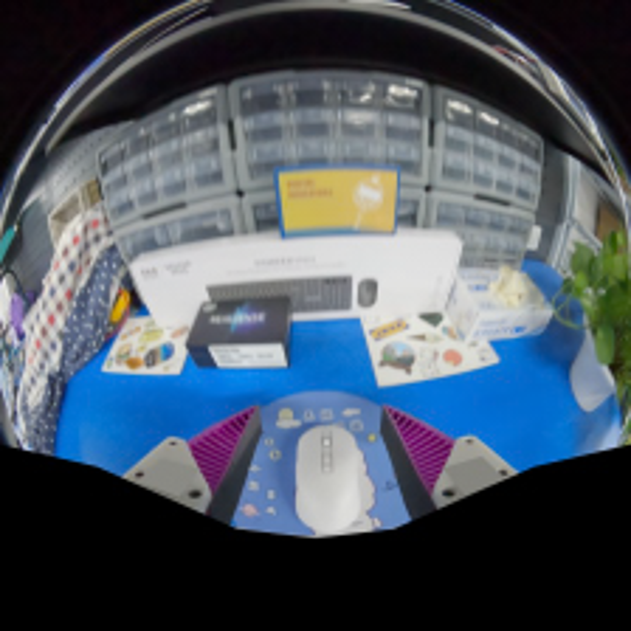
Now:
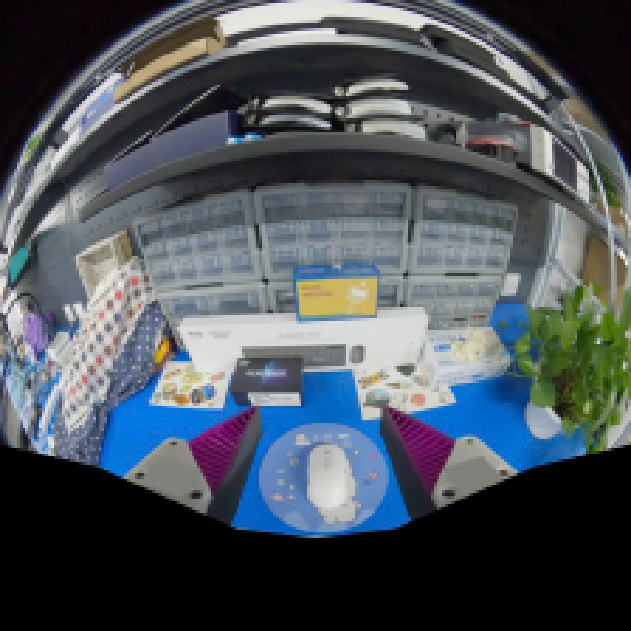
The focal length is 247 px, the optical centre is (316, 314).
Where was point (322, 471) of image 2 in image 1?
[319, 472]
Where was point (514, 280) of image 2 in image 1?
[536, 232]
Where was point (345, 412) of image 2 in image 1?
[352, 376]
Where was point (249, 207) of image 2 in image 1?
[223, 101]
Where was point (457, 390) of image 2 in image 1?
[499, 345]
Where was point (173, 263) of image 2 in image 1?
[131, 188]
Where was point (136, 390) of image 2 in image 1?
[90, 354]
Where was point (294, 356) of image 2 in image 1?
[277, 295]
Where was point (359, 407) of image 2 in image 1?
[372, 367]
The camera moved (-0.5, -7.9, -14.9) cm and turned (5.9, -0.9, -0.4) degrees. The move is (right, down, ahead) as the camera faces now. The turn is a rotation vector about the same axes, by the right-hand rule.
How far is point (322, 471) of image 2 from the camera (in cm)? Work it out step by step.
Same point in image 1: (319, 472)
Lens distortion: too large to triangulate
Depth ≈ 33.9 cm
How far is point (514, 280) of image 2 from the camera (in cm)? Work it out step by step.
Same point in image 1: (536, 232)
Lens distortion: too large to triangulate
Depth ≈ 64.7 cm
